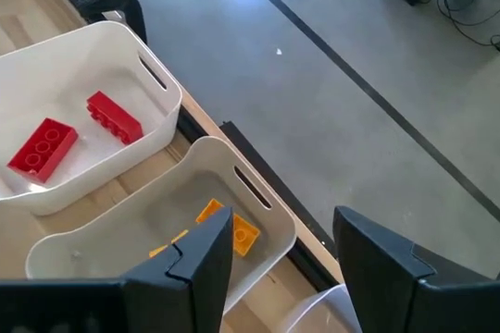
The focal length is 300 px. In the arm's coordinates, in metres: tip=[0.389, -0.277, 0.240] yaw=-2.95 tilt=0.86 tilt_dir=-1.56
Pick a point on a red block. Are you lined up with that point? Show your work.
Red block: pixel (35, 161)
Spot straight below the gripper: (221, 287)
Error right in the picture ≈ -0.206 m
Error up in the picture ≈ 0.116 m
Picture right, in the arm's axes = (cos(yaw), sin(yaw)) = (cos(-2.95), sin(-2.95)) = (-0.982, -0.190)
Picture up, in the arm's axes = (-sin(yaw), cos(yaw)) = (0.190, -0.982)
Move = error right * picture right + error up * picture up = -0.206 * (-0.982, -0.190) + 0.116 * (0.190, -0.982) = (0.224, -0.075) m
Goal = tip + move = (0.389, -0.277) + (0.224, -0.075) = (0.613, -0.352) m
Distance to move = sqrt(0.224^2 + (-0.075)^2) = 0.236 m
Lined up (within 0.02 m)? 0.236 >= 0.02, so no
